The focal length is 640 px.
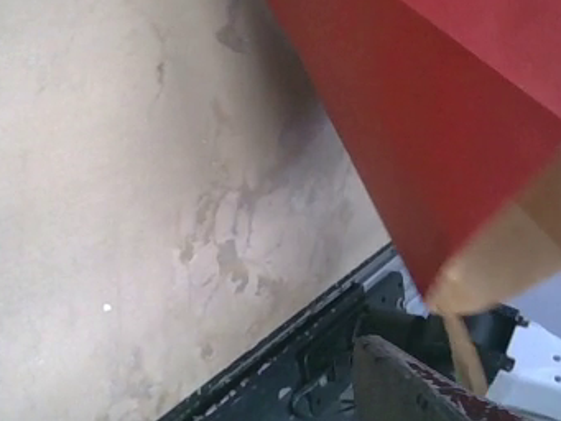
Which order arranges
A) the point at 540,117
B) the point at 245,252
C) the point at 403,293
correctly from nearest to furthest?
the point at 540,117, the point at 245,252, the point at 403,293

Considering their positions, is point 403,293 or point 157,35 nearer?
point 157,35

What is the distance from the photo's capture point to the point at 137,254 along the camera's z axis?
423 mm

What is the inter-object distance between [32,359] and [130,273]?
0.290 ft

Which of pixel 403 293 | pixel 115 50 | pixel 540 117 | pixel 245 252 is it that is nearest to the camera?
pixel 540 117

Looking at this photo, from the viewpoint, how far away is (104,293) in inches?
15.76

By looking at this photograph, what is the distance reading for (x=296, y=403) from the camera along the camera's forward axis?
0.571 meters

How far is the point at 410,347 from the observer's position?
587 millimetres

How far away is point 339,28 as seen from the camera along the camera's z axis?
366 mm

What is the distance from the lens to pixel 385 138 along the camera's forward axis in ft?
1.247

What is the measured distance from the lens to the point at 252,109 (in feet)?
1.706

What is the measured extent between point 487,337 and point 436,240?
23.3 centimetres

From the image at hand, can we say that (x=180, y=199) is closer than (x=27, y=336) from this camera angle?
No

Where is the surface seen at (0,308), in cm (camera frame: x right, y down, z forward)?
(-15.6, 5.4, 34.0)

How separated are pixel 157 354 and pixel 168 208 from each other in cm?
10.4

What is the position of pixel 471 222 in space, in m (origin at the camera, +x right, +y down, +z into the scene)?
(0.099, 0.007, 0.349)

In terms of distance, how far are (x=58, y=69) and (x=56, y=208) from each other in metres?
0.081

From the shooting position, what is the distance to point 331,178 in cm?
62.3

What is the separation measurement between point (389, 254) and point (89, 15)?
44.5 cm

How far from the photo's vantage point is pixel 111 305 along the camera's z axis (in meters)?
0.406

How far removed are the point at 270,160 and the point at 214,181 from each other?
7.3cm

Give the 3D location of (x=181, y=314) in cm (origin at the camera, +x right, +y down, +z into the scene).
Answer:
(-7.2, 7.6, 46.0)

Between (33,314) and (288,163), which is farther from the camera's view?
(288,163)
